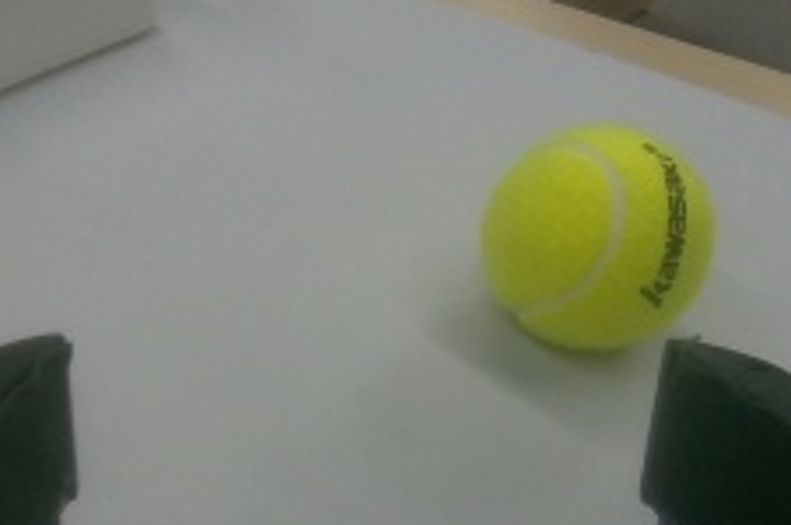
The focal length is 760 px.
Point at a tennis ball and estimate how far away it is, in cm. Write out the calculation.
Position in the image: (596, 229)
Edge pixels: (484, 238), (712, 238)
Size in pixels = 712 - 484 = 228 px
True size ~ 6.2 cm
Depth = focal length * true size / size in pixels = 760 * 6.2 / 228 = 20.7 cm
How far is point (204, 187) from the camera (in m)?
0.32
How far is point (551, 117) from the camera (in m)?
0.36
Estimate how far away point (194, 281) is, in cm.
27.7
